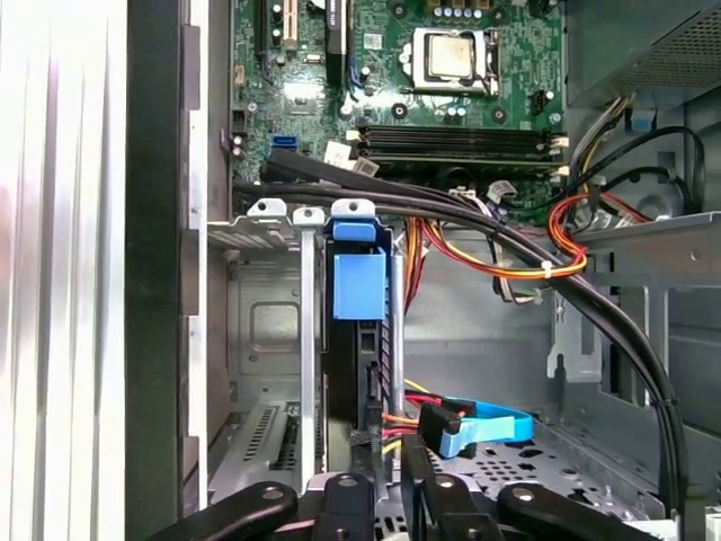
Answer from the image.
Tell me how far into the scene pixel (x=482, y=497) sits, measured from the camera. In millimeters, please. 107 millimeters
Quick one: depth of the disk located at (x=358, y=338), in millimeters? 183 millimeters
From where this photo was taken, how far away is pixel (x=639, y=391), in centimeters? 31.8 centimeters
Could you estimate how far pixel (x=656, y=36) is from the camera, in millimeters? 251 millimeters
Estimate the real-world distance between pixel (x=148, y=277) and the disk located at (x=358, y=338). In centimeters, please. 8.3 centimeters
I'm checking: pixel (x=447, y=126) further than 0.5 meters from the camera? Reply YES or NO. NO
